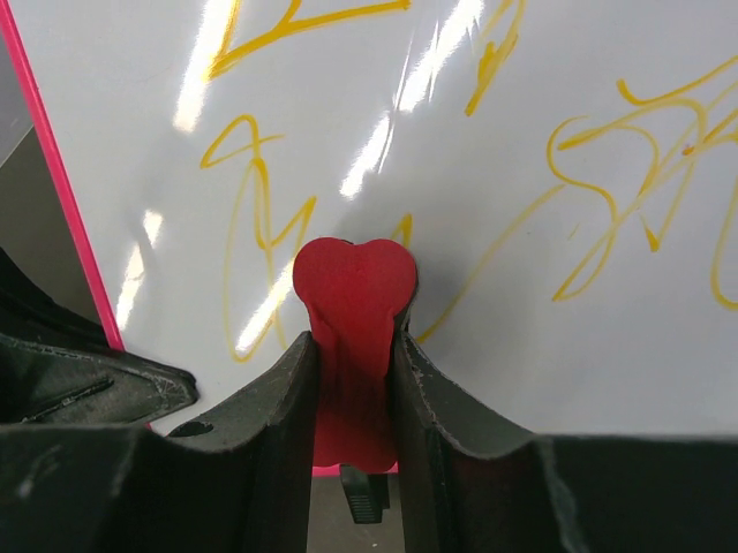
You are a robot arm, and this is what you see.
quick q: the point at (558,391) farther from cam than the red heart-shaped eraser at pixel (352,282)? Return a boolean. true
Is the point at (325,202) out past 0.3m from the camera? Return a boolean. false
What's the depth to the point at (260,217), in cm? 19.6cm
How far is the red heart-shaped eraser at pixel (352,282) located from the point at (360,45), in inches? 3.7in
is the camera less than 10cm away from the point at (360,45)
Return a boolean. false
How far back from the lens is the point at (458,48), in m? 0.162m
